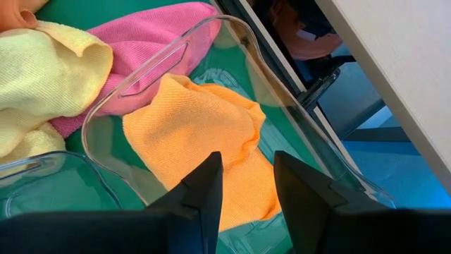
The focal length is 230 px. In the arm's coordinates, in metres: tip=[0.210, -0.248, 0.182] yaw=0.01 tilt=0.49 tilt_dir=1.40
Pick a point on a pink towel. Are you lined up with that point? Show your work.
Pink towel: pixel (138, 34)
Spot straight below the gripper: (219, 158)
Error right in the picture: about -0.102 m
Error up in the picture: about 0.149 m
Picture right, in the arm's axes = (cos(yaw), sin(yaw)) = (cos(0.01), sin(0.01)) = (1.000, 0.010)
Picture up, in the arm's axes = (-sin(yaw), cos(yaw)) = (-0.010, 1.000)
Move = error right * picture right + error up * picture up = -0.102 * (1.000, 0.010) + 0.149 * (-0.010, 1.000) = (-0.103, 0.148) m
Goal = tip + move = (0.210, -0.248) + (-0.103, 0.148) = (0.107, -0.100) m
Length of the move = sqrt((-0.103)^2 + 0.148^2) = 0.180 m
Lined up (within 0.02 m)? 0.180 >= 0.02, so no
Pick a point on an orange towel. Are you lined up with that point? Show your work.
Orange towel: pixel (199, 120)
Spot straight below the gripper: (219, 158)
Error right in the picture: about -0.025 m
Error up in the picture: about 0.036 m
Picture right, in the arm's axes = (cos(yaw), sin(yaw)) = (cos(0.01), sin(0.01)) = (1.000, 0.010)
Picture up, in the arm's axes = (-sin(yaw), cos(yaw)) = (-0.010, 1.000)
Move = error right * picture right + error up * picture up = -0.025 * (1.000, 0.010) + 0.036 * (-0.010, 1.000) = (-0.025, 0.036) m
Goal = tip + move = (0.210, -0.248) + (-0.025, 0.036) = (0.185, -0.212) m
Length of the move = sqrt((-0.025)^2 + 0.036^2) = 0.044 m
Lined up (within 0.02 m)? 0.044 >= 0.02, so no
